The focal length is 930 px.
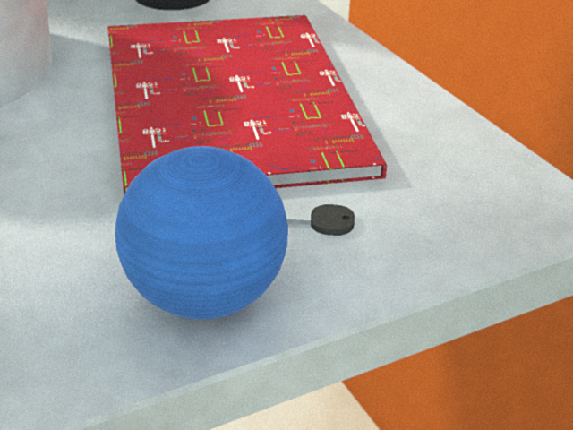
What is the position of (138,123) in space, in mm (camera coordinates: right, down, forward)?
(-84, -52, 525)

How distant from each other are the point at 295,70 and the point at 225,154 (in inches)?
8.55

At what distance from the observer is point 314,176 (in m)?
0.493

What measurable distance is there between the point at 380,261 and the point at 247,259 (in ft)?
0.316

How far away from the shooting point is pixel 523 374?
113.8 cm

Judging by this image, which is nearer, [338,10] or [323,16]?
[323,16]

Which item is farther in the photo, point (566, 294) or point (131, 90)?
point (131, 90)

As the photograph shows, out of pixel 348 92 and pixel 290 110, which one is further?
pixel 348 92

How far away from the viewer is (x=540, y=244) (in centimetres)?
45.5

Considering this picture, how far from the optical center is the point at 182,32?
0.629 m

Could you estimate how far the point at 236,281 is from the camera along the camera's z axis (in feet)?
1.205

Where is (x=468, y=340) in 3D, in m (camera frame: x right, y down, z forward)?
(0.241, 0.167, 1.230)

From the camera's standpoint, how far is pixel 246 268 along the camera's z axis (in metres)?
0.367

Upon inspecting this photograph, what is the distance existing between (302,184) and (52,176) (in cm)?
13.3

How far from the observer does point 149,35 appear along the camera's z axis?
2.046 feet

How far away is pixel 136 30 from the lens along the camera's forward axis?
0.629m

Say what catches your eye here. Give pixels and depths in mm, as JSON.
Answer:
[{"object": "ball", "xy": [201, 232], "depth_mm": 358}]
